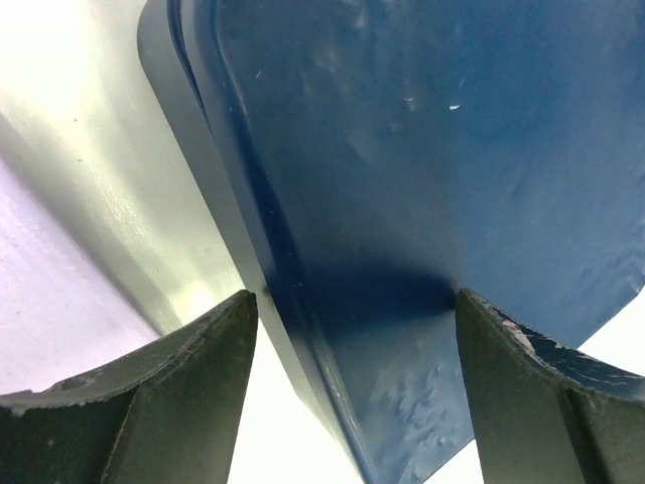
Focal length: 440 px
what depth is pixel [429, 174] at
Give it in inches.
5.0 inches

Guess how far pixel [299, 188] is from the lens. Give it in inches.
4.4 inches

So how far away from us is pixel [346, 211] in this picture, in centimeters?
11.8 centimeters

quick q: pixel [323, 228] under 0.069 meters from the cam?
no

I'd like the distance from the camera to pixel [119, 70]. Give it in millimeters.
138 millimeters

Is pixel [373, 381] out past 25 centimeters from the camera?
no

